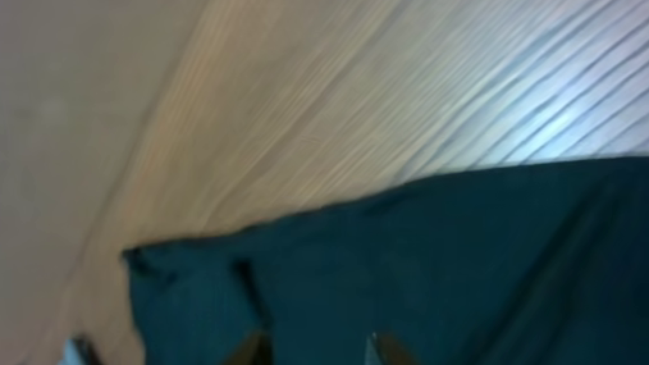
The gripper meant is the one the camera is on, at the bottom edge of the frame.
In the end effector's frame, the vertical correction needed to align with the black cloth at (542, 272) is 72 millimeters down.
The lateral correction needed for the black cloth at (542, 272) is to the right.
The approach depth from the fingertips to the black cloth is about 138 millimeters.
